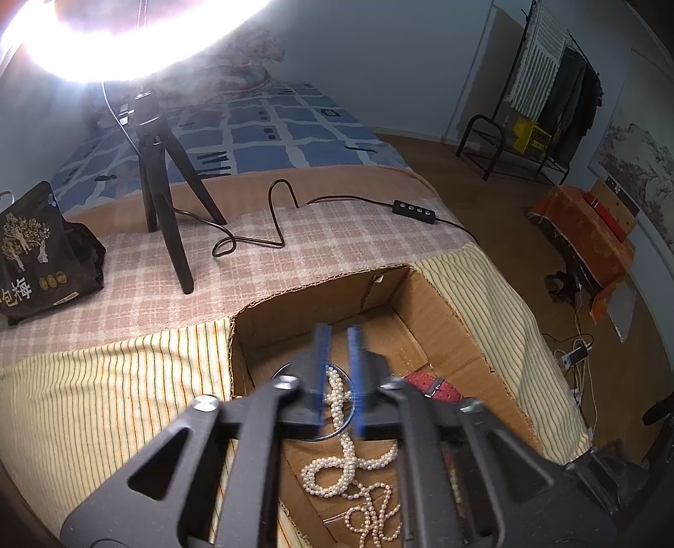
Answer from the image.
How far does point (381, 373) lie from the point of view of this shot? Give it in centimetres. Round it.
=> About 9cm.
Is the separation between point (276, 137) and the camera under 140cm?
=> Yes
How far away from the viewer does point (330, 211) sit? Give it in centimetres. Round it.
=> Close to 36cm.
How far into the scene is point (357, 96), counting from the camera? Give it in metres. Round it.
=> About 1.38m.
